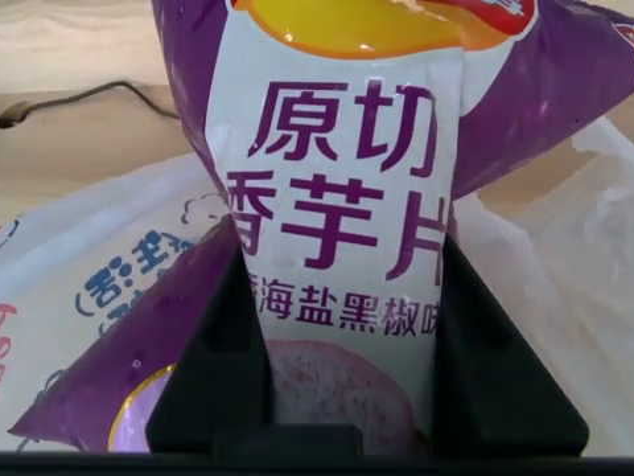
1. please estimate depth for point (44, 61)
46.3 cm
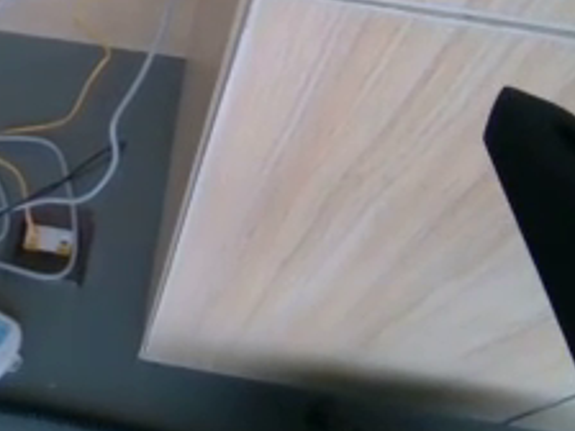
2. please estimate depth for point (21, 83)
112.2 cm
